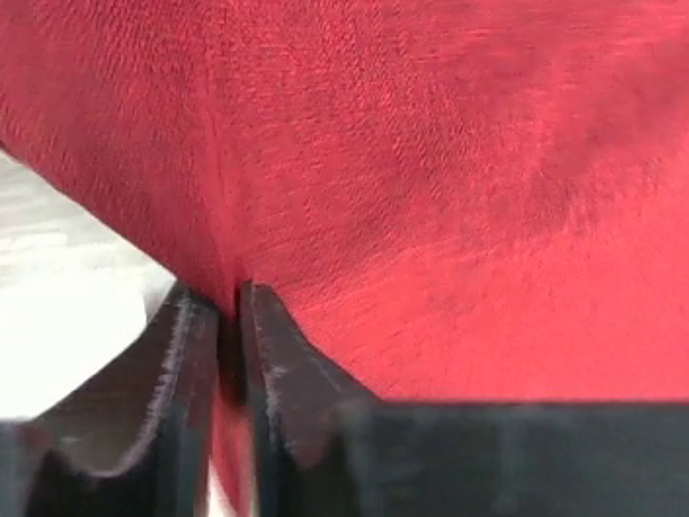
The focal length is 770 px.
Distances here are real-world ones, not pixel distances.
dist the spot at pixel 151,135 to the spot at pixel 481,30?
About 9.9 cm

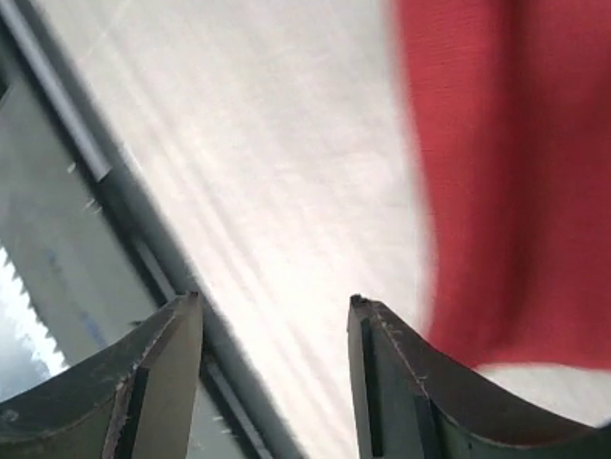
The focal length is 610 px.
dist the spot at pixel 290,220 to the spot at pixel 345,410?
About 9.0 cm

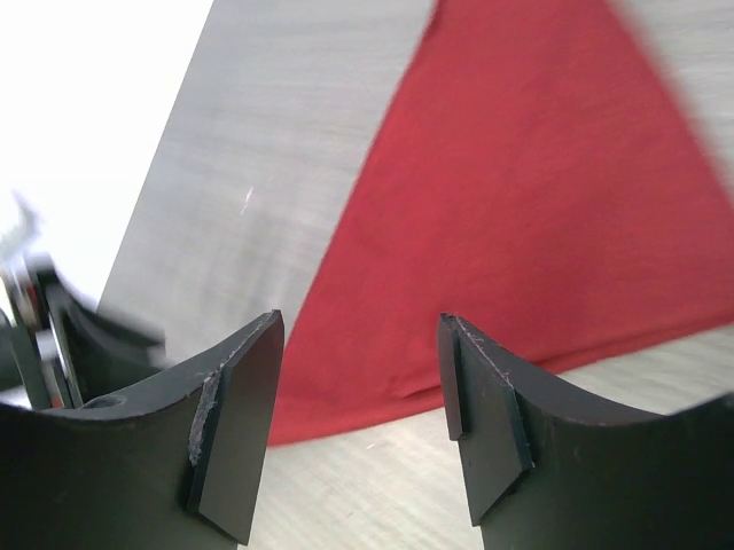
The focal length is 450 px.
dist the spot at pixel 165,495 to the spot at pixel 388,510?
About 31.1 cm

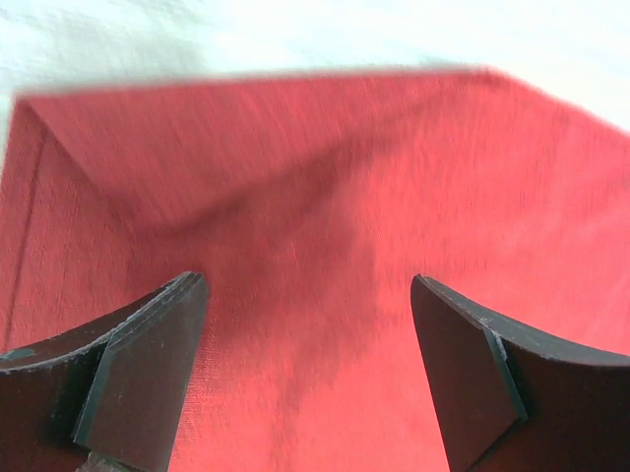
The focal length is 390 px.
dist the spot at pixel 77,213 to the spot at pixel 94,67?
About 5.2 cm

